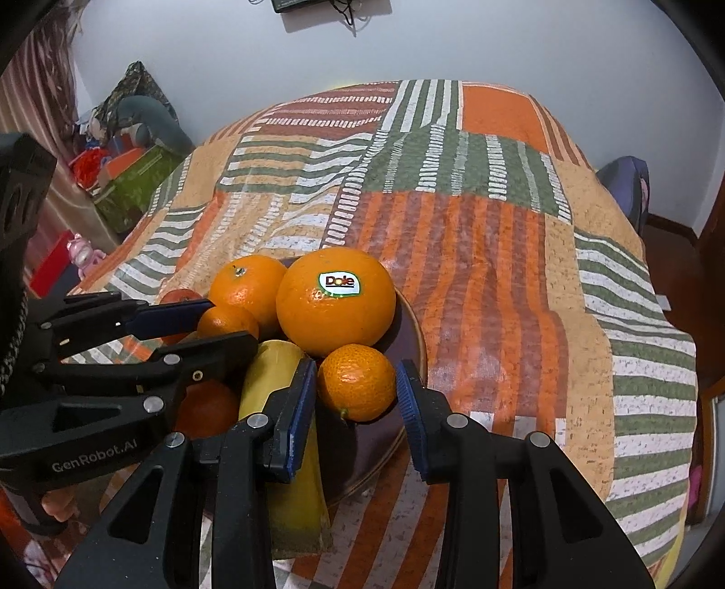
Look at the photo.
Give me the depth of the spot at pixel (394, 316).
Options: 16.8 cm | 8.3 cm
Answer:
16.8 cm
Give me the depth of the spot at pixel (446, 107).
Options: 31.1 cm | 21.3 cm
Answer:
31.1 cm
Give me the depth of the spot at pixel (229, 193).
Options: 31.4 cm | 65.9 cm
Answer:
31.4 cm
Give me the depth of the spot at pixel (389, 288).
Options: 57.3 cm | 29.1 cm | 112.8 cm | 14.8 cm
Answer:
14.8 cm
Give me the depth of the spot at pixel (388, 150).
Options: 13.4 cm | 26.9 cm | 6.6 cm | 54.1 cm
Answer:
26.9 cm
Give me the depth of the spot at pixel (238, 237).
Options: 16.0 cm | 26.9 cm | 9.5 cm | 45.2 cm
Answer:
26.9 cm
